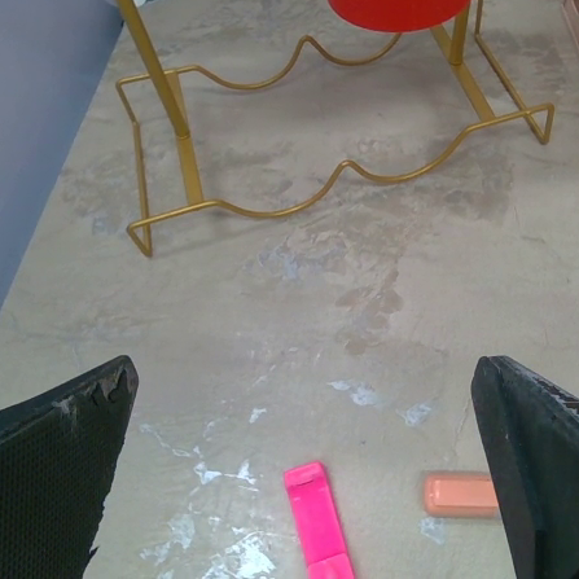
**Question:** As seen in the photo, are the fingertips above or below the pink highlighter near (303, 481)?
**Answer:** Above

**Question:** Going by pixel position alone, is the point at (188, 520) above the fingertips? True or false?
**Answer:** False

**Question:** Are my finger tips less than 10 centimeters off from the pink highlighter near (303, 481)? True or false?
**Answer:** False

